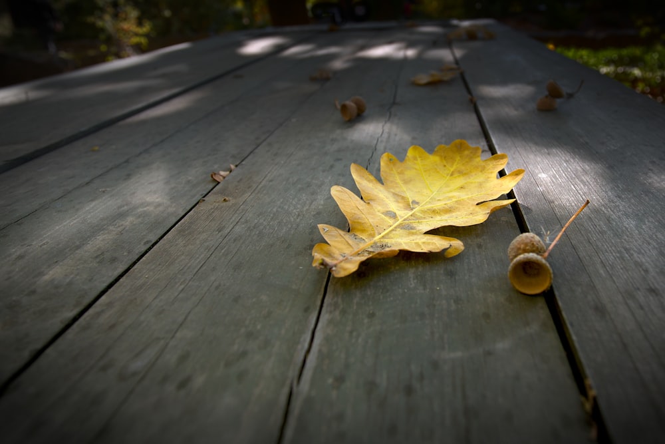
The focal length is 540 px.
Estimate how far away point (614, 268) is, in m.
0.21
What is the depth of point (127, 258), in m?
0.24
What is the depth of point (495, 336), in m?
0.18
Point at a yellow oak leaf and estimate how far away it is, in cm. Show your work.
Pixel: (413, 204)
Edges: (312, 250), (523, 170)
Span in pixels = √((523 − 312)² + (250 − 170)²) = 226 px
Actual span ≈ 10.9 cm
Distance from the camera = focal length × actual span ÷ span in pixels = 540 × 10.9 ÷ 226 = 26.0 cm
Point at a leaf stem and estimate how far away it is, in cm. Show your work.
Pixel: (564, 229)
Edges: (542, 257), (588, 199)
Span in pixels = √((588 − 542)² + (257 − 199)²) = 74 px
Actual span ≈ 2.9 cm
Distance from the camera = focal length × actual span ÷ span in pixels = 540 × 2.9 ÷ 74 = 21.2 cm
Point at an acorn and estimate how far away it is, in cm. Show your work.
Pixel: (533, 260)
Edges: (515, 288), (587, 199)
Span in pixels = √((587 − 515)² + (288 − 199)²) = 114 px
Actual span ≈ 4.3 cm
Distance from the camera = focal length × actual span ÷ span in pixels = 540 × 4.3 ÷ 114 = 20.4 cm
